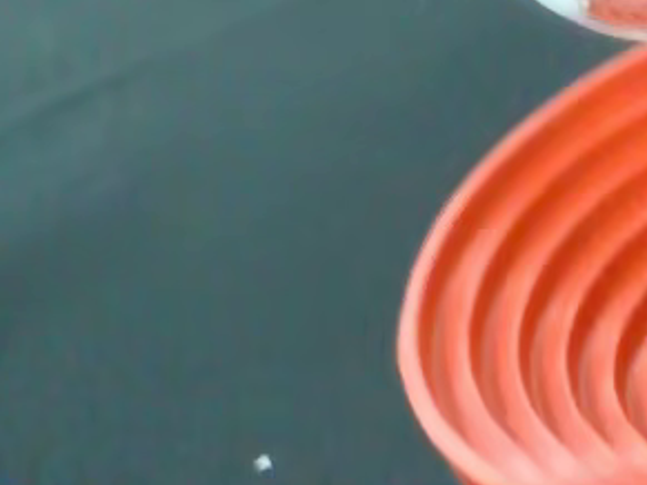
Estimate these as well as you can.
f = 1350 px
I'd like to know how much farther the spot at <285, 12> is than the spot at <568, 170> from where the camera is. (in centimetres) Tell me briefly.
My estimate is 21.2 centimetres.
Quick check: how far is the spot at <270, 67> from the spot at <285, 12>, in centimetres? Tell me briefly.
~3.2 centimetres
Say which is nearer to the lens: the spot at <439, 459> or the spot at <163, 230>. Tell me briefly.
The spot at <439, 459> is nearer the lens.
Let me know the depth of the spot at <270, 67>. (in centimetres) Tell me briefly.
Somewhere near 38.1 centimetres.
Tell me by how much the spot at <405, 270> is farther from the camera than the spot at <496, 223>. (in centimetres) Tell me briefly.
8.5 centimetres, approximately.
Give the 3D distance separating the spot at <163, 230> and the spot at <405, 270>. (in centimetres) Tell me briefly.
About 8.4 centimetres apart.
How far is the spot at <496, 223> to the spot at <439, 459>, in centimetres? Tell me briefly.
Somewhere around 5.5 centimetres.
